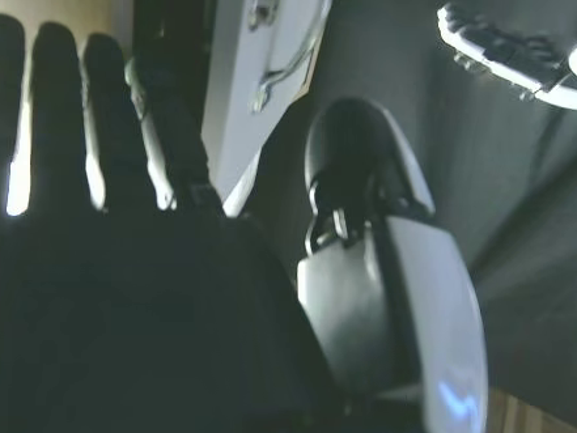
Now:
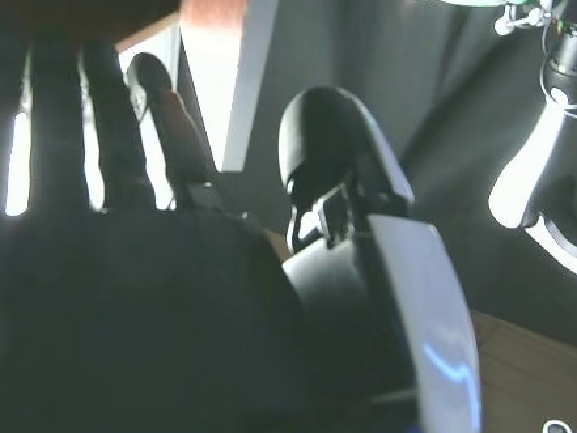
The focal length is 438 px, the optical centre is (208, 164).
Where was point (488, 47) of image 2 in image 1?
out of view
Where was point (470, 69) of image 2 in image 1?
[568, 160]
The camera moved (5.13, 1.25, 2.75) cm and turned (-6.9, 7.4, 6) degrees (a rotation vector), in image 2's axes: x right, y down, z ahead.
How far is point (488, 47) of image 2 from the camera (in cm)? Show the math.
Match in image 1: out of view, so can't triangulate
Estimated depth ≈ 88.2 cm
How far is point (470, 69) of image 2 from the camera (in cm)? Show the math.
Match in image 1: (568, 160)
Lens distortion: too large to triangulate
Estimated depth ≈ 92.0 cm
